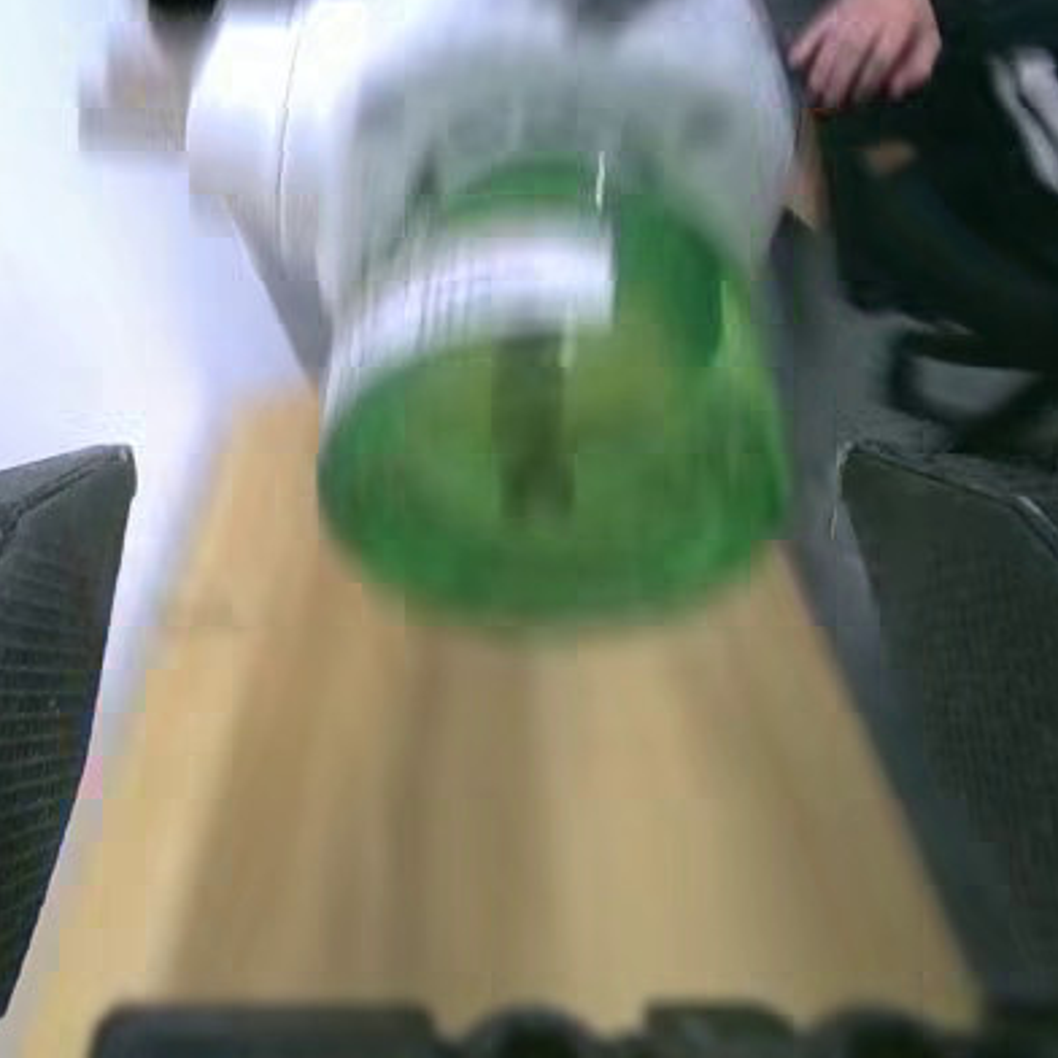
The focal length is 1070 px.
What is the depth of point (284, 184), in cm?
13.8
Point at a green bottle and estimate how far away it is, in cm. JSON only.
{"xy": [503, 497], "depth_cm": 11.3}
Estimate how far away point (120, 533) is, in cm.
10.1
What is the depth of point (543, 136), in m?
0.123
